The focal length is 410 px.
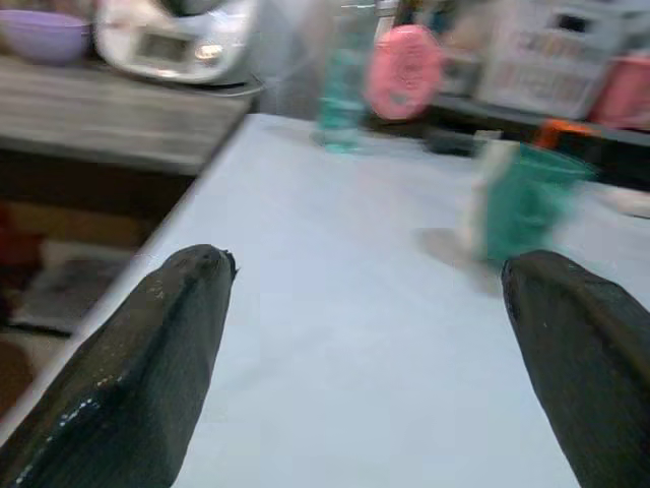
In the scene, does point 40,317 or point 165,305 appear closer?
point 165,305

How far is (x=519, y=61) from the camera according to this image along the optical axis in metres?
0.710

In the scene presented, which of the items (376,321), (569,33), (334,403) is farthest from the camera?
(569,33)

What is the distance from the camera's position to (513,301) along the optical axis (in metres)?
0.096

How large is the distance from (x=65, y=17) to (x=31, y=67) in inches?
5.24

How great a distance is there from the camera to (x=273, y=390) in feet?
0.630

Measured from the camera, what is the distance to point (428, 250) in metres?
0.357

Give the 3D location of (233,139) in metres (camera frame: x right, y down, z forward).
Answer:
(-0.125, -0.131, 0.562)

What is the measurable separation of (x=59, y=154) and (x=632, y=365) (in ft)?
1.714

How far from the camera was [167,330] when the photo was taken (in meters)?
0.064

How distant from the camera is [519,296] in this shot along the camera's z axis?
93 mm

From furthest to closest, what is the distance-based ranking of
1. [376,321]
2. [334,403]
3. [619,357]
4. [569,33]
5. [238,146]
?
1. [569,33]
2. [238,146]
3. [376,321]
4. [334,403]
5. [619,357]

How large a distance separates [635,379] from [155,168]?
1.521 feet

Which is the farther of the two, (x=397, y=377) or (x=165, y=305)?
(x=397, y=377)

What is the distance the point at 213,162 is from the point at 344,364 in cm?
32.9

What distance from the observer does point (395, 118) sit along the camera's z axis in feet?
2.291

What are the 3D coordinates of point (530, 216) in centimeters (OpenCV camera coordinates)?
(14.5, -1.4, 28.8)

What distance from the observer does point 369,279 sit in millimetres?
297

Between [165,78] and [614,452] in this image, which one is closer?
[614,452]

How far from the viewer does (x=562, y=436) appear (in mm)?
76

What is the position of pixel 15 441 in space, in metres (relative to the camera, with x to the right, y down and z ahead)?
(-0.037, 0.025, 0.050)

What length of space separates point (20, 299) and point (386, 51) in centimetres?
87.4

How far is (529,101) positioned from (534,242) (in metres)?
0.563
